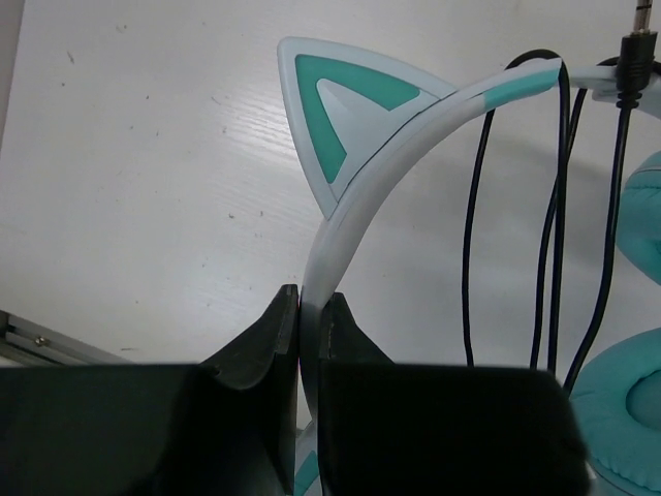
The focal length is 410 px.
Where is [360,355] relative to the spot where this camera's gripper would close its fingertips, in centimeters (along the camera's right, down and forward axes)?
(1.3, 0.5, -6.4)

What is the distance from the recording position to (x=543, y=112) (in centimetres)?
29.3

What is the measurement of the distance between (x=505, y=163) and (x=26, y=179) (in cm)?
39.7

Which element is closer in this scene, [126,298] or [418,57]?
[418,57]

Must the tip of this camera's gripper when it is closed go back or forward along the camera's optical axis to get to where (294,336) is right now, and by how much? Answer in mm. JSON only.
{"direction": "back", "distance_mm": 46}

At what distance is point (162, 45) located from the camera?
0.315 m

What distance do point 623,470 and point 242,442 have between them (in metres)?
0.154

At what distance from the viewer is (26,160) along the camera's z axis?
34.4 cm

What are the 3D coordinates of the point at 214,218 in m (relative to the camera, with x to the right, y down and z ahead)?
(-0.096, -0.027, 0.335)

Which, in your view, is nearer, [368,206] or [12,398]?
[12,398]

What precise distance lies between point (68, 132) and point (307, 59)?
1.022ft

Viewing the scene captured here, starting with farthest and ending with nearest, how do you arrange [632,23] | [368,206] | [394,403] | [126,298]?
[126,298] > [632,23] > [368,206] > [394,403]

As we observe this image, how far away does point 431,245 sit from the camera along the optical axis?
31.9 cm

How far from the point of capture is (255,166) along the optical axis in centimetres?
32.4

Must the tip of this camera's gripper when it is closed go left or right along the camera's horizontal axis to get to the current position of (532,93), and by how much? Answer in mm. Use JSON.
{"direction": "right", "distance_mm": 63}

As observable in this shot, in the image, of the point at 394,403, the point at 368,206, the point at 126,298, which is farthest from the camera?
the point at 126,298

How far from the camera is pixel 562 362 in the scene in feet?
1.058

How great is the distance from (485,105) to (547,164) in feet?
0.726

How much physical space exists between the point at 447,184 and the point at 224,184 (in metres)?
0.177

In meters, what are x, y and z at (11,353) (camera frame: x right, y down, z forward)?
(-0.307, 0.098, 0.386)

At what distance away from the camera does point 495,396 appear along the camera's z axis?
3.3cm

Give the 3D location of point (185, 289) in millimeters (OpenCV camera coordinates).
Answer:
(-125, 33, 349)

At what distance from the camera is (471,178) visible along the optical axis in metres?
0.307

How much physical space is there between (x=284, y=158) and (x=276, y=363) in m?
0.259

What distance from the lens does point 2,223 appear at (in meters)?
0.357

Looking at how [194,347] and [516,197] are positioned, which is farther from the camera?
[194,347]

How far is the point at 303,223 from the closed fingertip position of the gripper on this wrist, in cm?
18.3
